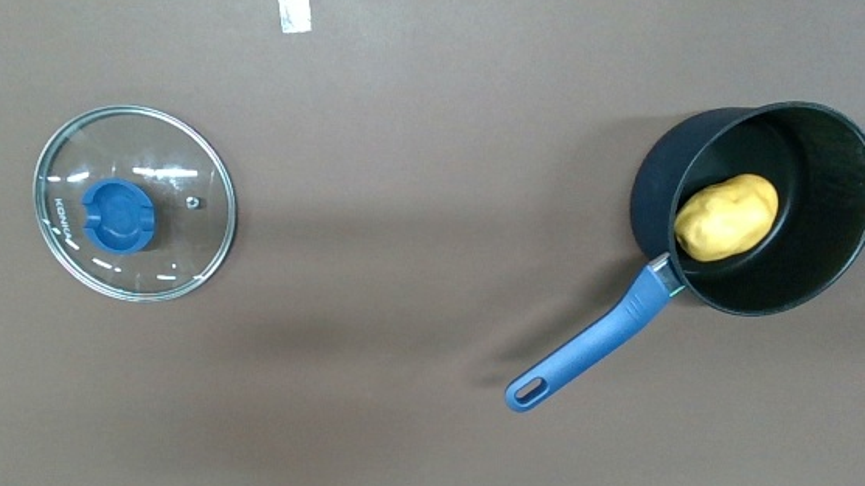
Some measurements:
Looking through the camera, the small white tag is about 48 centimeters away.
Side to side, the width of the lid is about 17 centimeters.
The estimated depth of the lid from the camera is 53 centimeters.
